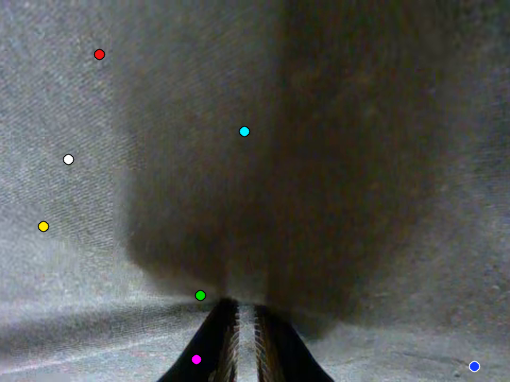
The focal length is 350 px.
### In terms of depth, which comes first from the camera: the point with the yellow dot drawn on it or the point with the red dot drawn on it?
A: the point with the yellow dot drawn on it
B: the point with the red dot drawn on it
B

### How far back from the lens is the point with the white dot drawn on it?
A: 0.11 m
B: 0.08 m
B

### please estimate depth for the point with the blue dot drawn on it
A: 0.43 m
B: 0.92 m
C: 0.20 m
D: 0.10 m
D

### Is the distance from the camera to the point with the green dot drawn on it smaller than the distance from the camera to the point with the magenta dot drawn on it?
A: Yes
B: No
B

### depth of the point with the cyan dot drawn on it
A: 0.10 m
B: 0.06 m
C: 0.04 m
B

